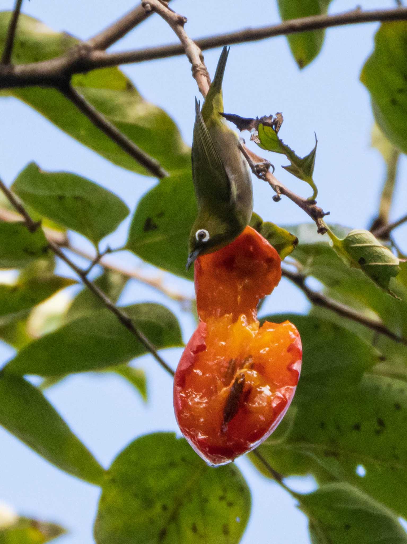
Quick one: depth of the tree branch near [113, 131] (centimeters)?
Answer:
58.4 cm
Quick one: depth of the partially eaten fruit near [235, 354] (centimeters)?
Answer:
46.5 cm
Quick one: depth of the spot at [101, 148] (centimeters)?
Answer:
62.8 cm
Quick one: depth of the green leaf near [97, 342] (centimeters)?
Answer:
57.9 cm
Quick one: depth of the green bird near [217, 176] (centimeters)?
Answer:
49.8 cm
Quick one: depth of the spot at [394, 51] (centimeters)?
Answer:
58.7 cm
